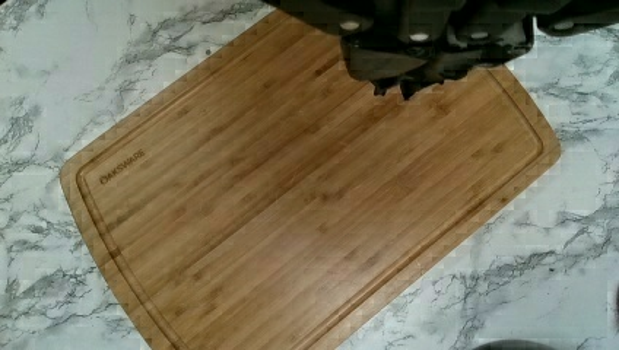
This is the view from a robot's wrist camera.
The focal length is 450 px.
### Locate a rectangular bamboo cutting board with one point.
(307, 197)

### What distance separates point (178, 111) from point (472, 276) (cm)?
32.3 centimeters.

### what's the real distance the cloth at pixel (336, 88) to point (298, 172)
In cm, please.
No cloth in this image.

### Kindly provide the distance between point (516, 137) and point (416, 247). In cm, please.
14.1 centimeters.

